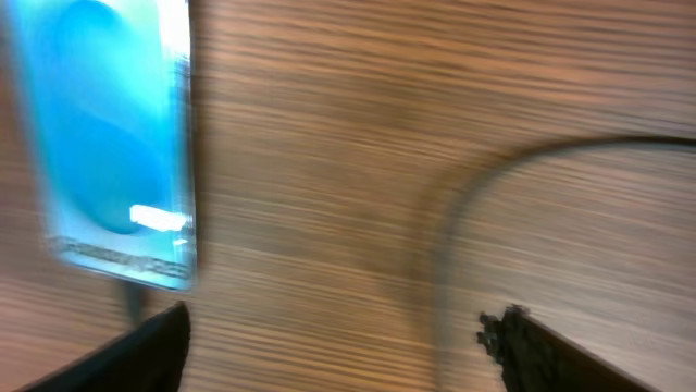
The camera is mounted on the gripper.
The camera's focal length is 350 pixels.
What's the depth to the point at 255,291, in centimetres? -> 17.1 centimetres
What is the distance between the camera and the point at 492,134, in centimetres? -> 12.9 centimetres
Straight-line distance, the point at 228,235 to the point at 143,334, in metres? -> 0.088 metres
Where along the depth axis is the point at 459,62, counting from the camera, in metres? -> 0.122 metres
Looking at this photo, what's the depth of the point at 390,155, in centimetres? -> 13.7 centimetres
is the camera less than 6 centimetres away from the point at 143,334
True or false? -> False
